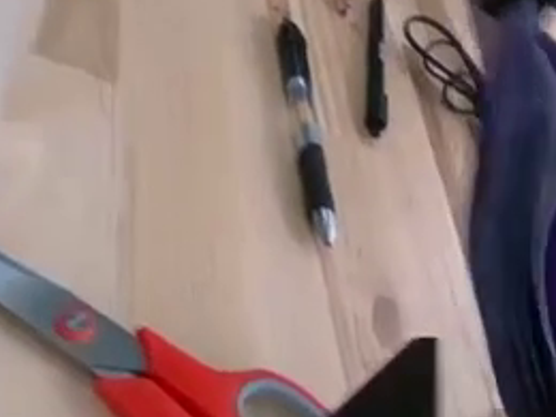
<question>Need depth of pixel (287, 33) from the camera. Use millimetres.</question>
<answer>375</answer>
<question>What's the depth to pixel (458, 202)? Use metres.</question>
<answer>0.387</answer>
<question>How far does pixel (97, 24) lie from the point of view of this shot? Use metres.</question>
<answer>0.310</answer>
